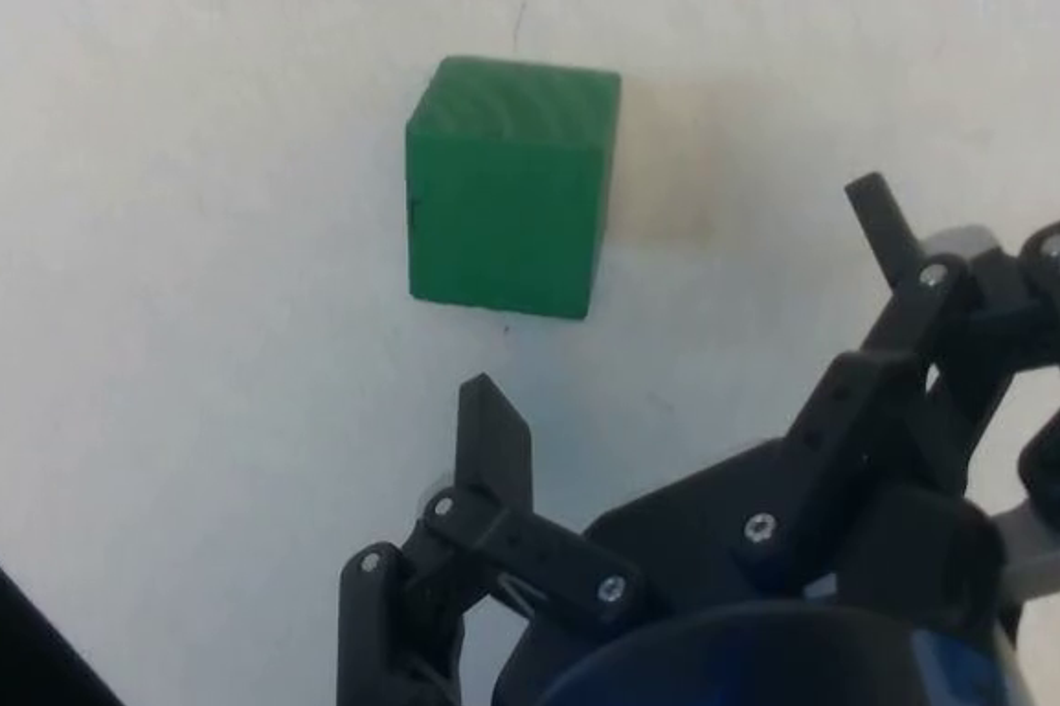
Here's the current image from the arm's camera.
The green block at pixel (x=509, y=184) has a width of 5.0 centimeters.
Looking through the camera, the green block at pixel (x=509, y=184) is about 27.5 centimeters away.
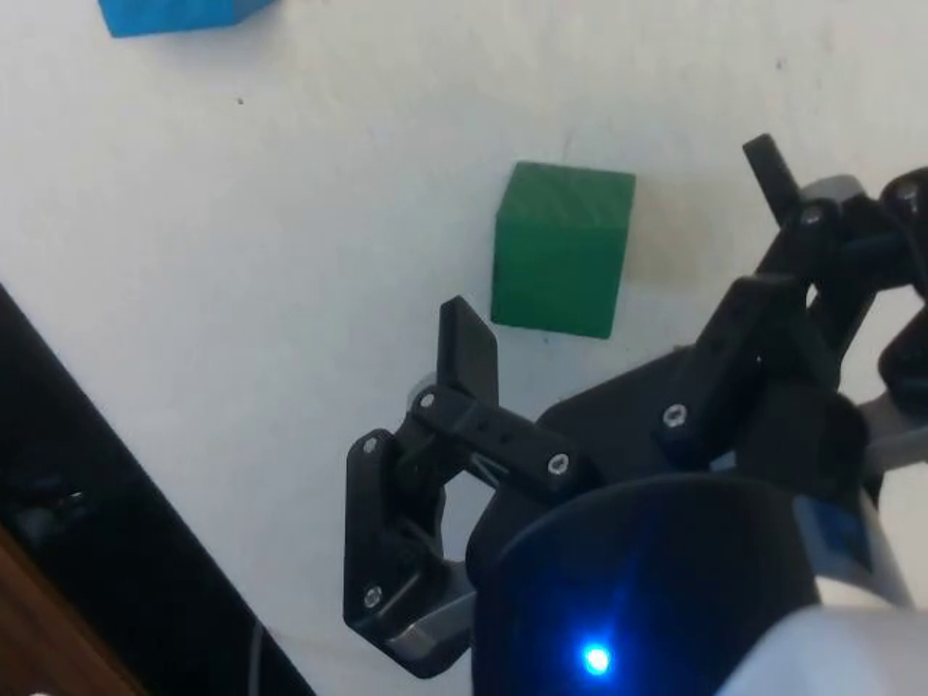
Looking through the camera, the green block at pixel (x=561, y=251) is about 32.6 centimeters away.
